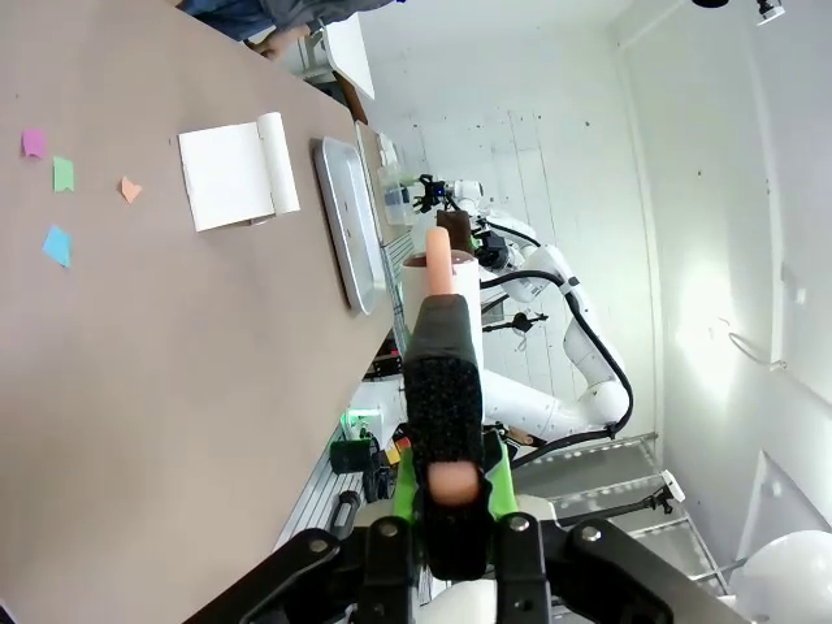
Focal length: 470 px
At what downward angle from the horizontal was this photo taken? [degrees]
about 9°

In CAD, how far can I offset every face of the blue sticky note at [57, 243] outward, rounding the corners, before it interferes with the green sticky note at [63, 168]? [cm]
about 2.6 cm

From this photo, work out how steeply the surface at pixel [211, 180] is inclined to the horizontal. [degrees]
about 48°

